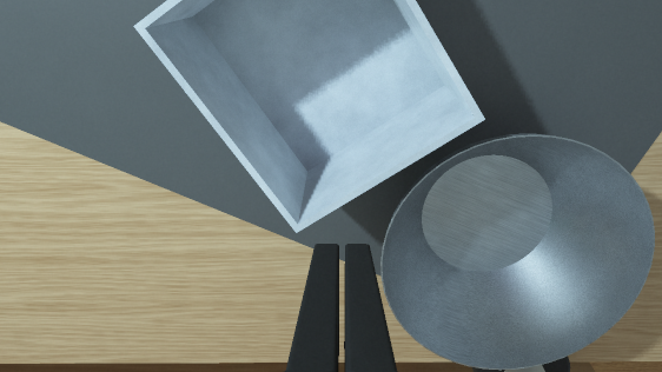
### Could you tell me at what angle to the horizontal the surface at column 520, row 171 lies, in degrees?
0

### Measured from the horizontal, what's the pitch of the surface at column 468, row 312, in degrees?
60

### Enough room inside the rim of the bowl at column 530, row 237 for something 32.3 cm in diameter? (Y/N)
N

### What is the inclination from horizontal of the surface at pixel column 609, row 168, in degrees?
71

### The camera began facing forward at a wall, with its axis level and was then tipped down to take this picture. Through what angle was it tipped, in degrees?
67

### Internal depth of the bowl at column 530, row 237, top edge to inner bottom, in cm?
7.8

